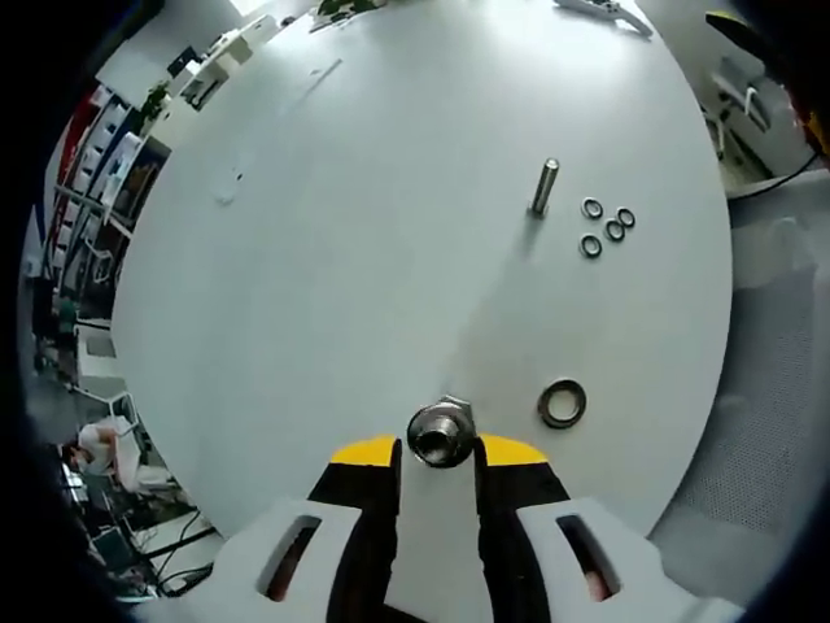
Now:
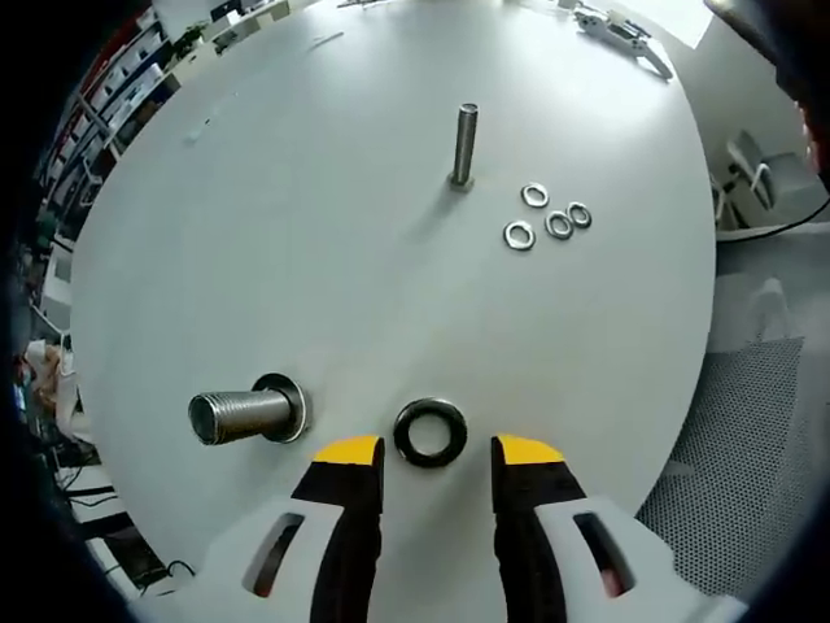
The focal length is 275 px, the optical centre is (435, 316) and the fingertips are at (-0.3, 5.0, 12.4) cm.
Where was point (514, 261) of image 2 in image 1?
[591, 267]
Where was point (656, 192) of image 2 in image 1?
[674, 177]
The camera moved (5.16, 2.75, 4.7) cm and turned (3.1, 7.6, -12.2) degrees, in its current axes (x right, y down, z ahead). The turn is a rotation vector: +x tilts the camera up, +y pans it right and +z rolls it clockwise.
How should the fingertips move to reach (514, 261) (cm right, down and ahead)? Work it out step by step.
In image 1: (591, 267)
Lens distortion: noticeable, but triangulation still works here
Corrected for the turn = (591, 267) rotated by (-3.1, -7.6, 12.2) degrees = (550, 313)
Parallax in y = 313 - 261 = 52 px
Pixels from centre = 313 - 316 = -3 px
Depth = (focal length * move down - pixels from centre * move ahead) / parallax = (275 * 2.75 - (-3) * 4.7) / 52 = (756.25 - (-14.1)) / 52 = 770.35 / 52 = 14.8 cm
Right of the camera: about 4.4 cm
Down from the camera: about -3.1 cm
Offset = (right, down, depth) - fingertips = (4.4, -3.1, 14.8) - (-0.3, 5.0, 12.4) = (4.7, -8.1, 2.4) cm
Between the fingers? no
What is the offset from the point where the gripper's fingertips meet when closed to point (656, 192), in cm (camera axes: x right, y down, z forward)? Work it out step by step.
In image 1: (674, 177)
Lens distortion: too large to triangulate
Estimated depth: about 16.4 cm
Right of the camera: about 19.5 cm
Down from the camera: about -10.9 cm
Offset = (right, down, depth) - fingertips = (19.5, -10.9, 16.4) - (-0.3, 5.0, 12.4) = (19.8, -15.9, 4.0) cm
Between the fingers? no
